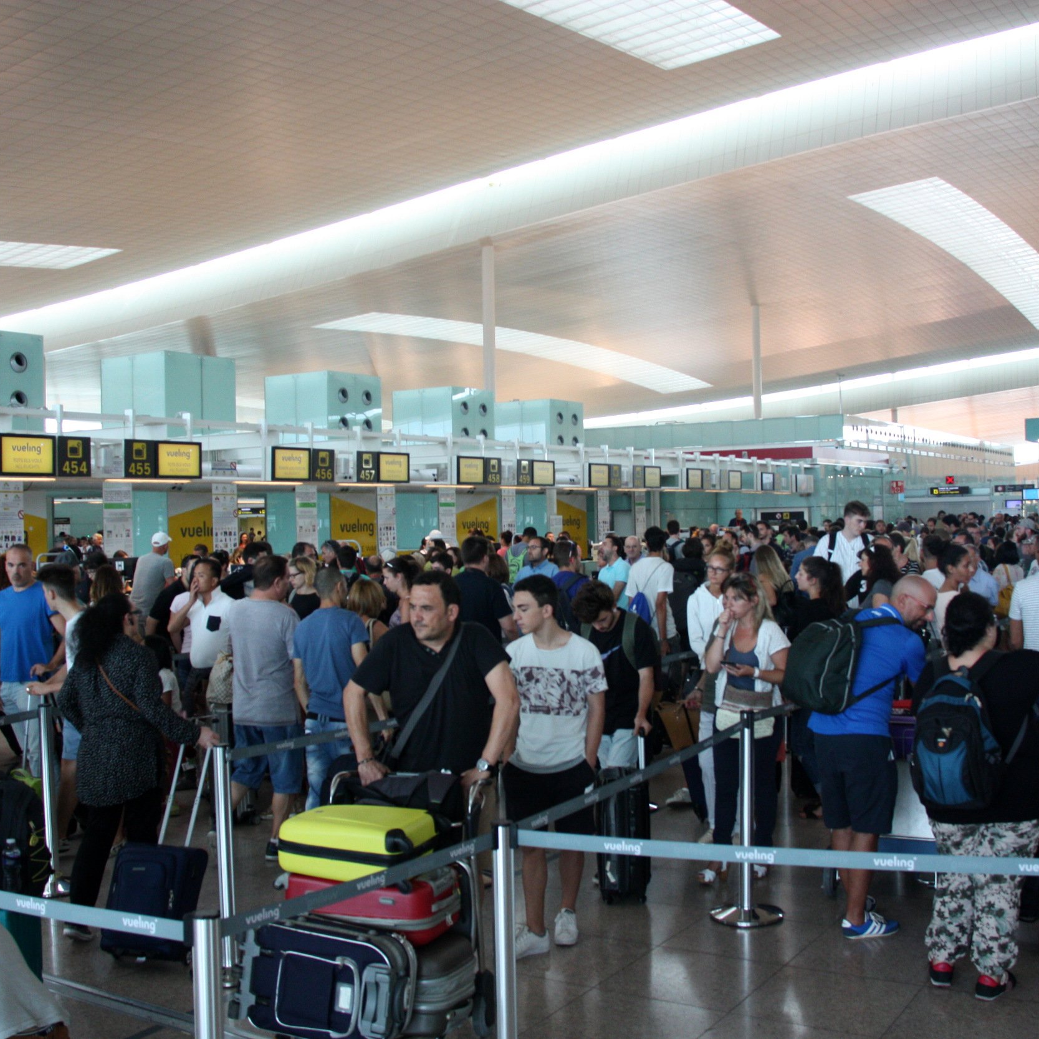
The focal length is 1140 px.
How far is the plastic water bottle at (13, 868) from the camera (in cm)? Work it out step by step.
Edge pixels: (11, 836), (13, 892)
Actual span ≈ 20.9 cm
Apparent span = √((13 - 11)² + (892 - 836)²) = 56 px
Distance from the camera = focal length × actual span / apparent span = 1140 × 20.9 / 56 = 425.5 cm
